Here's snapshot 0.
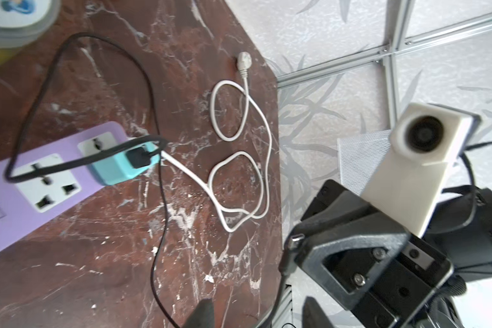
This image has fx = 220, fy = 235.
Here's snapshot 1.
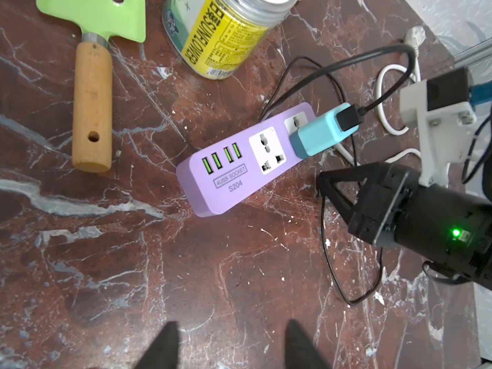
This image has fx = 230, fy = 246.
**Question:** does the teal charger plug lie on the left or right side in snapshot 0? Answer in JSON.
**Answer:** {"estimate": "left"}

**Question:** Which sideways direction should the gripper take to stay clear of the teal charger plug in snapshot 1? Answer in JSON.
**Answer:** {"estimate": "left"}

